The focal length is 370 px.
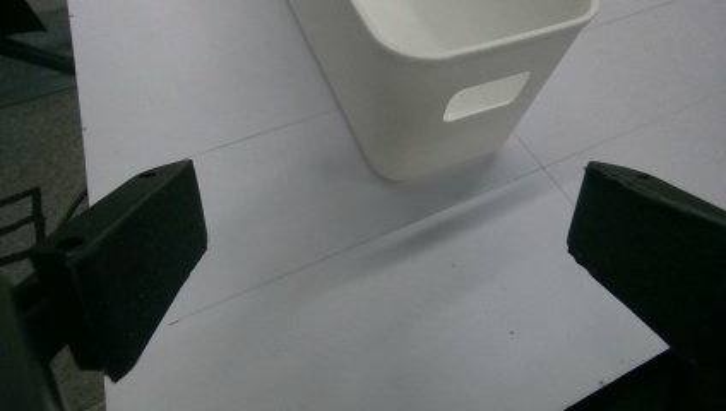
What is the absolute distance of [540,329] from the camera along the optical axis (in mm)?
177

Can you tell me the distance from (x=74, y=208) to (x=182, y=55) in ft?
2.898

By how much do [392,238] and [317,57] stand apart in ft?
0.462

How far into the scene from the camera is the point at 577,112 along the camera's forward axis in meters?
0.246

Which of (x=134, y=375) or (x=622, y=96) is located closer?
(x=134, y=375)

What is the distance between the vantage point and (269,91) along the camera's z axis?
250mm

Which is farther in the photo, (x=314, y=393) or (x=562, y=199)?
(x=562, y=199)

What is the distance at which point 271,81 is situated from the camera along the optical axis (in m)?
0.254

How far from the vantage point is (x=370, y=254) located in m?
0.194

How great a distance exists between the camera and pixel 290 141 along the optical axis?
23.0 cm

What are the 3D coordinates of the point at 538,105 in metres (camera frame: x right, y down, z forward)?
(0.118, -0.067, 0.248)

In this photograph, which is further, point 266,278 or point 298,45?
point 298,45

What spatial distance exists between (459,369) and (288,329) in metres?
0.081

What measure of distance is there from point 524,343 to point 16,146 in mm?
1375

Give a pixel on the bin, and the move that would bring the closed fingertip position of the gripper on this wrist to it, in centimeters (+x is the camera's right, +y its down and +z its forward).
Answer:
(454,77), offset (3.0, -4.4, 3.3)

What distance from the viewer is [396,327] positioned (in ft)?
0.577

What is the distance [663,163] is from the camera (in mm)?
227

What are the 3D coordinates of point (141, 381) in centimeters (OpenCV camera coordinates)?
(-9.8, 7.7, 16.3)
